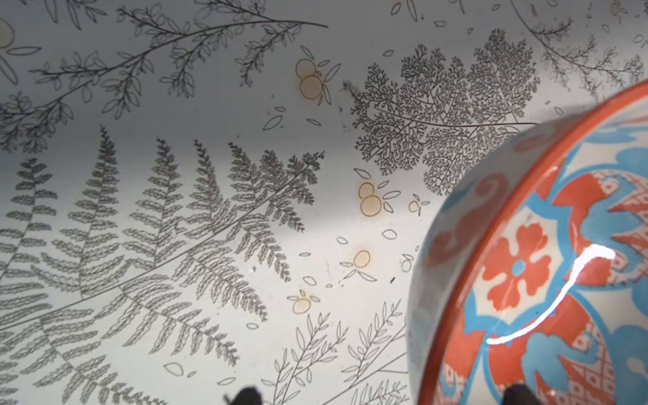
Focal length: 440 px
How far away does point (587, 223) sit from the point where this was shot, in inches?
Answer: 5.5 in
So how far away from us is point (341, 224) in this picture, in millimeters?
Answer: 209 mm
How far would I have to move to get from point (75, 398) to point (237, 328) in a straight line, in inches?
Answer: 2.3 in
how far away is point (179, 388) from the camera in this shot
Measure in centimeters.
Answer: 19.5 cm
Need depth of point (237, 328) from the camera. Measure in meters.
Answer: 0.199 m
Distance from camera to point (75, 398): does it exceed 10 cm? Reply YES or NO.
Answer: YES
